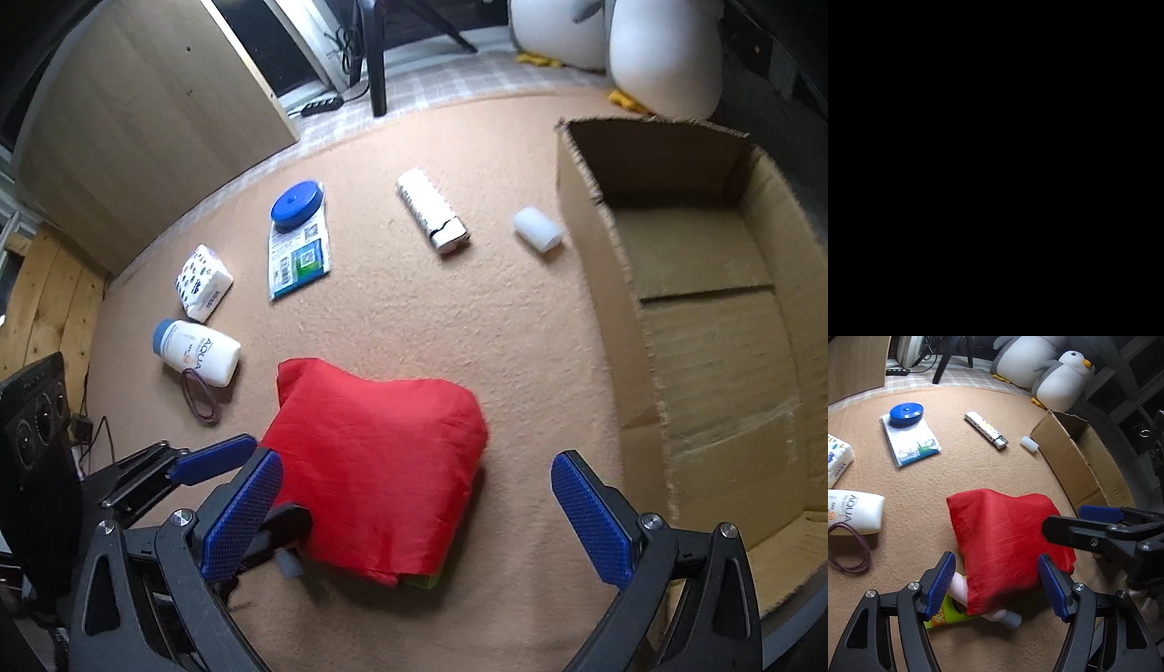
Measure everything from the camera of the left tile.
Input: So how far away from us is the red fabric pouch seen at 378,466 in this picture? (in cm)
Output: 13.2cm from the camera.
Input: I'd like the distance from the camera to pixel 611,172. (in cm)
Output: That's 14.8cm.
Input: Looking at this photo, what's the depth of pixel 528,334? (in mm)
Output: Close to 170mm.
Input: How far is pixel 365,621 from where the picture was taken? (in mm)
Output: It's 151mm away.
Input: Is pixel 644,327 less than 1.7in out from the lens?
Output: no
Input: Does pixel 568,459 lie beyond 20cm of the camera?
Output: no
